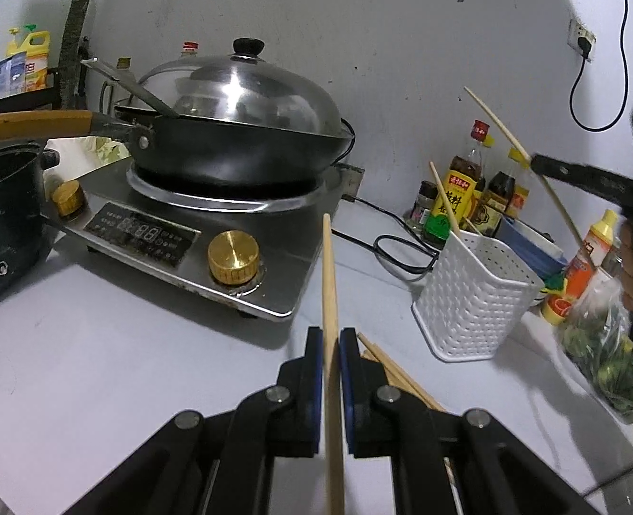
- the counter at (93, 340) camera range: 0.201 meters.
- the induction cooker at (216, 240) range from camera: 0.212 meters.
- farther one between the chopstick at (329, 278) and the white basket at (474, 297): The white basket.
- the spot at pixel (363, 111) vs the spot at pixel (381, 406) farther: The spot at pixel (363, 111).
